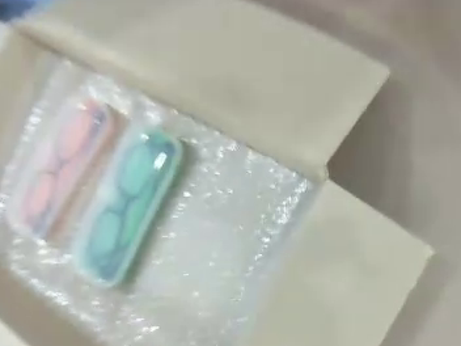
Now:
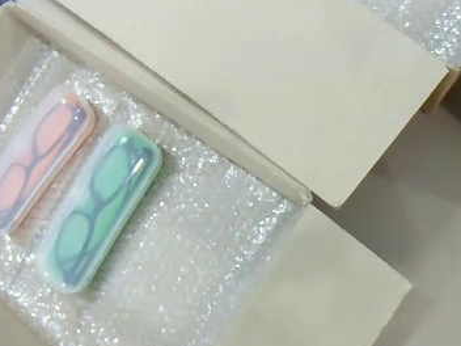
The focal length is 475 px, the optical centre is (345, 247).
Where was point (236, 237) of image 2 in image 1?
[261, 219]
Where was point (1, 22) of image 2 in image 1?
[12, 40]
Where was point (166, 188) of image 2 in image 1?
[191, 179]
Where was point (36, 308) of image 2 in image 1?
[74, 306]
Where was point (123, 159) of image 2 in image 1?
[146, 155]
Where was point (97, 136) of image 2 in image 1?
[118, 137]
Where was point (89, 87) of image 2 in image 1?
[105, 91]
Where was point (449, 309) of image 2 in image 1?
out of view
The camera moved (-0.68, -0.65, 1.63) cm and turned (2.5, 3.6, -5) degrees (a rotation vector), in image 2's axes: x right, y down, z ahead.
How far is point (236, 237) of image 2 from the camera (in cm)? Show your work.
Match in image 1: (261, 219)
Lens distortion: small
Without the rotation = (261, 219) rotated by (-2.5, -3.6, 5) degrees = (232, 231)
Disparity in y = 231 - 237 = -6 px, too small to triangulate
Depth by eye: about 41.1 cm
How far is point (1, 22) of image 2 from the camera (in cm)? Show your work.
Match in image 1: (12, 40)
Lens distortion: too large to triangulate
Depth by eye: about 34.2 cm
